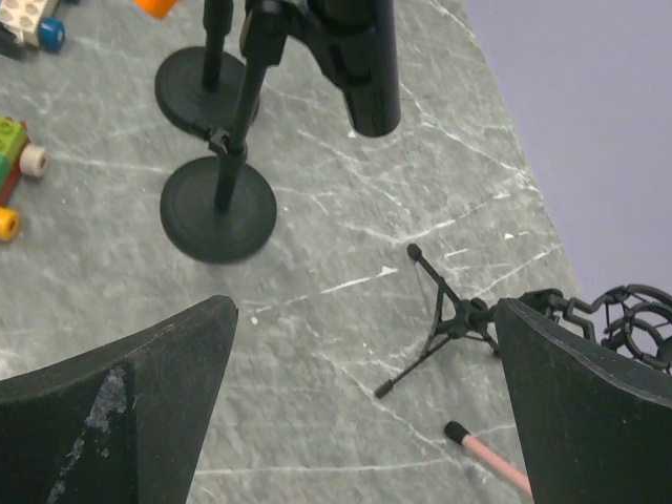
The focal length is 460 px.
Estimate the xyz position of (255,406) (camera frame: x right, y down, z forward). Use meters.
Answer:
(-0.077, 0.150, 0.451)

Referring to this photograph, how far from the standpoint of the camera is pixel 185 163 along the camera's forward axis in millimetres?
497

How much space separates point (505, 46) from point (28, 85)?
60.5 centimetres

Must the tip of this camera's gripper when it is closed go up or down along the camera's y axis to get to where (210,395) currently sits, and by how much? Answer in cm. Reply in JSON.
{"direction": "down", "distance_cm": 2.3}

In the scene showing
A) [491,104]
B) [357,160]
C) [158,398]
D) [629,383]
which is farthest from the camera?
[491,104]

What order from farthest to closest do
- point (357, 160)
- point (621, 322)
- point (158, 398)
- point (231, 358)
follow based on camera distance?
1. point (357, 160)
2. point (231, 358)
3. point (621, 322)
4. point (158, 398)

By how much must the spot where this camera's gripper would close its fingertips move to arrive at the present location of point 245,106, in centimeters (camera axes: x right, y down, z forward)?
(-6.6, -11.0, 14.6)

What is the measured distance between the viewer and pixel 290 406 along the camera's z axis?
46.0 cm

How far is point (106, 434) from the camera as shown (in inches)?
3.44

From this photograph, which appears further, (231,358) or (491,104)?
(491,104)

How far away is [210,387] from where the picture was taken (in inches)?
5.30

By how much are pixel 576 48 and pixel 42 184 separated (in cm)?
63.1

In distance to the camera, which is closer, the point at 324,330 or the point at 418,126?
the point at 324,330

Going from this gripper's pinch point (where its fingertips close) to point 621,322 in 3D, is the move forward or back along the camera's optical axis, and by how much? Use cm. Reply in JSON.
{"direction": "forward", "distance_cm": 19.2}

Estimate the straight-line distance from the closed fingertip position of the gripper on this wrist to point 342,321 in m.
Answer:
0.358

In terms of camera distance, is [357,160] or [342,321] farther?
[357,160]

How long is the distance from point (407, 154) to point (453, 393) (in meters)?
0.304

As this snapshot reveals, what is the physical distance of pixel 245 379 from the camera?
0.455m

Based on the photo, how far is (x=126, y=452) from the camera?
0.307 ft

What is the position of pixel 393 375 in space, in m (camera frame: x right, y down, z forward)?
(0.064, 0.137, 0.504)

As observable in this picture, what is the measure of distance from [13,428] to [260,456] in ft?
1.349

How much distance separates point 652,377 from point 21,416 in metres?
0.102

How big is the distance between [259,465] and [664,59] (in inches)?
23.92

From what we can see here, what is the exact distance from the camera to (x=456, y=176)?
608 millimetres

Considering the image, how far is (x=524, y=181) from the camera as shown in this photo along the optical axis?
64.8 centimetres

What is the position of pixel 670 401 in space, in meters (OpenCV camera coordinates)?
(0.048, 0.022, 0.061)

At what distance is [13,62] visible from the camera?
0.470 metres
